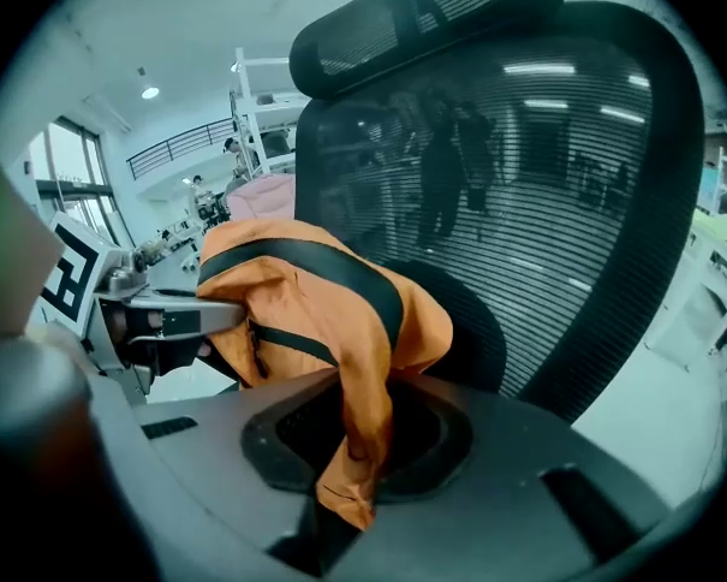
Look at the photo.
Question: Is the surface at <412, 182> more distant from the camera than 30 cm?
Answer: no

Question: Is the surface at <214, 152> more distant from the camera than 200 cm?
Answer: yes

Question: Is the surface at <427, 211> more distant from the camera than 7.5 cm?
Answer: yes

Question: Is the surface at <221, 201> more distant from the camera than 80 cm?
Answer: yes

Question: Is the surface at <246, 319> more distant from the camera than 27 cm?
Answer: no

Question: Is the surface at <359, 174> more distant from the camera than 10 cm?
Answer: yes

